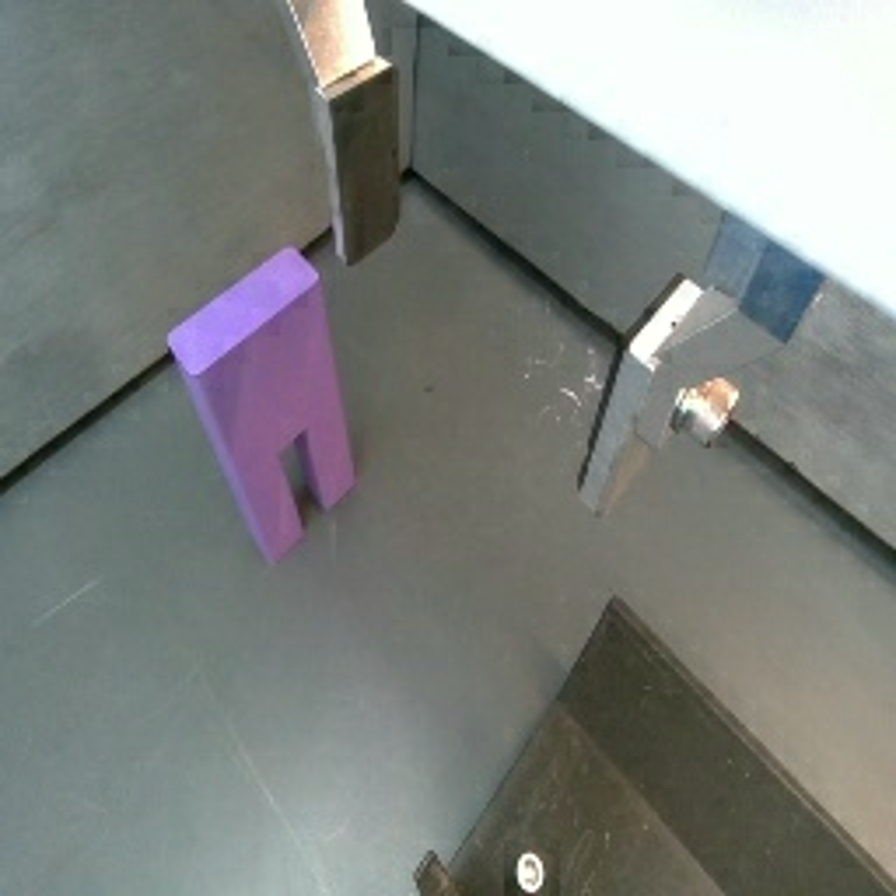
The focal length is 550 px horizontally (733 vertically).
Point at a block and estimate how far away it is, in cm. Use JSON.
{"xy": [257, 365], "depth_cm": 19.7}
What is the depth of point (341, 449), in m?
0.258
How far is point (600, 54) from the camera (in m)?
0.072
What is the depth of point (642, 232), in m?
0.307
